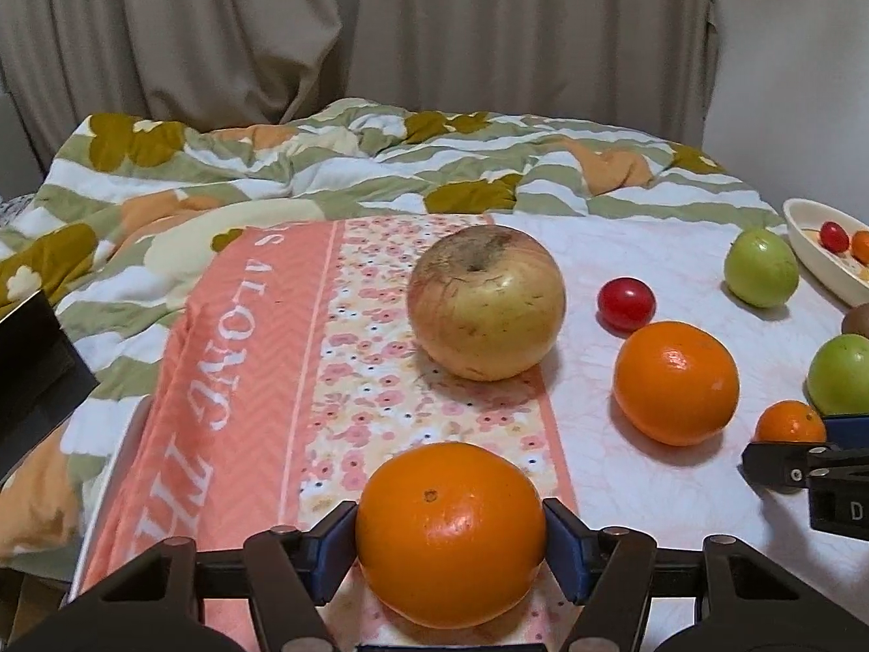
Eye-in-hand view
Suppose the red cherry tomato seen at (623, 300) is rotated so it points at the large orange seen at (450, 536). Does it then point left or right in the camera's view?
left
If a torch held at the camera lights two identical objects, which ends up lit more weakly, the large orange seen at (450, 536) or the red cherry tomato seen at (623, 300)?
the red cherry tomato
